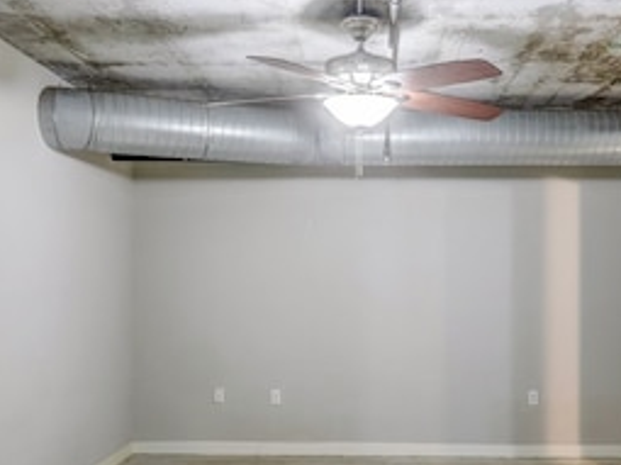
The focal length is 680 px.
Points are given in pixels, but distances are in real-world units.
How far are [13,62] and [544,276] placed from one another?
3.70 metres

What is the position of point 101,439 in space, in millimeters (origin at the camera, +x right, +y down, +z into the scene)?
(-1389, 1414, 4700)

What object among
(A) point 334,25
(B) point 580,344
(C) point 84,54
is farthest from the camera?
(B) point 580,344

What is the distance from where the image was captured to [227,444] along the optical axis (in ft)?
17.0

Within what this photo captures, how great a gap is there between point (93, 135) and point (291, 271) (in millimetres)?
1813

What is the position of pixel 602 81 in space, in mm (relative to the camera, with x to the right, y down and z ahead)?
(1770, -902, 3972)

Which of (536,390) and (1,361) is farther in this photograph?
(536,390)

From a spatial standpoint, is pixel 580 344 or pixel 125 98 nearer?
pixel 125 98

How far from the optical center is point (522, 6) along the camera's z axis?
2885mm

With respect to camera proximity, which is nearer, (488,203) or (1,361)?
(1,361)

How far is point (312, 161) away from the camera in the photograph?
14.7 feet

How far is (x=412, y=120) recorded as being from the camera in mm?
4267

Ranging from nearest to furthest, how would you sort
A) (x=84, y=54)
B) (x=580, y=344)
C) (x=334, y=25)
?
(x=334, y=25), (x=84, y=54), (x=580, y=344)

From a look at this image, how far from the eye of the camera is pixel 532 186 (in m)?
5.01

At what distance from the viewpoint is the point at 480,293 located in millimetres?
5023

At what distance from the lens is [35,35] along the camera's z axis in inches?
139

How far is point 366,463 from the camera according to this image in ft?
15.7

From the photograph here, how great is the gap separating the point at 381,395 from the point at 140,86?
8.97ft

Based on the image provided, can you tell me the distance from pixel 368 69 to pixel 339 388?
2956 mm

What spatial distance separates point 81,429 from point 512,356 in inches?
120

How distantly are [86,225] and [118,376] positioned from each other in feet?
3.79

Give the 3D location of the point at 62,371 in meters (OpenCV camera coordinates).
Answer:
(-1.44, 0.83, 4.16)

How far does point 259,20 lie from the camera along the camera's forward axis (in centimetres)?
318
